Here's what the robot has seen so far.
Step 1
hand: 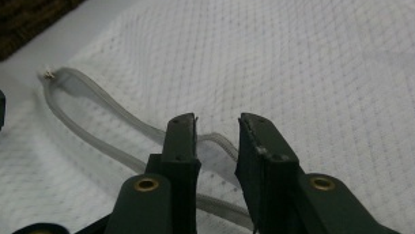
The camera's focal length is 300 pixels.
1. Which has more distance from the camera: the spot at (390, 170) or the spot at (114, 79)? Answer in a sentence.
Comparing the spot at (114, 79) with the spot at (390, 170), the object at greater depth is the spot at (114, 79).
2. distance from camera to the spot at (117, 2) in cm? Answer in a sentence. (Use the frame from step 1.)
The distance between the lens and the spot at (117, 2) is 26.9 centimetres.
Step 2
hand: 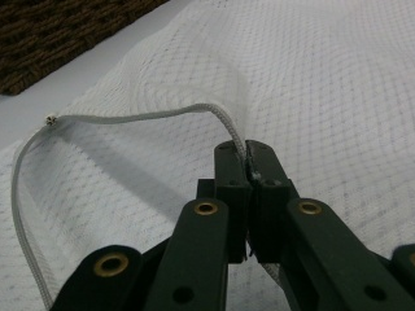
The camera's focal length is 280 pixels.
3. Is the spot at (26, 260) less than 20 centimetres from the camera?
Yes
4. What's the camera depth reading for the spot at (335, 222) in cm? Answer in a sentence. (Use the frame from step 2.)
From the lens, the spot at (335, 222) is about 6.4 centimetres away.
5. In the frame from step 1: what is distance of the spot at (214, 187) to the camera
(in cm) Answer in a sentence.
The image puts the spot at (214, 187) at a depth of 14.3 centimetres.
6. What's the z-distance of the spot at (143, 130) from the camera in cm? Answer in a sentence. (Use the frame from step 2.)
The distance from the camera to the spot at (143, 130) is 18.0 centimetres.
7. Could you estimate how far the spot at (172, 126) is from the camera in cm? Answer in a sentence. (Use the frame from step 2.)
The spot at (172, 126) appears at a camera distance of 17.9 centimetres.
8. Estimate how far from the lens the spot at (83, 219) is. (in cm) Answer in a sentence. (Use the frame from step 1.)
The camera is separated from the spot at (83, 219) by 13.8 centimetres.
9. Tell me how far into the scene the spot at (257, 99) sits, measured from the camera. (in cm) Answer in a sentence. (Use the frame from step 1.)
The camera is separated from the spot at (257, 99) by 17.6 centimetres.
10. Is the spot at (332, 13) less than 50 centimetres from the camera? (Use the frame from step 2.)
Yes
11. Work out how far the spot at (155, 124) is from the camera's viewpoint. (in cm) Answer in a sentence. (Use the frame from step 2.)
The spot at (155, 124) has a depth from the camera of 18.1 centimetres.
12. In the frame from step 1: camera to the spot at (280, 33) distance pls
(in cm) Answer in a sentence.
From where the picture was taken, the spot at (280, 33) is about 21.3 centimetres away.
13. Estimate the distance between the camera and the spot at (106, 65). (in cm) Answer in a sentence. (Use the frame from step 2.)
The camera sees the spot at (106, 65) at a depth of 25.0 centimetres.
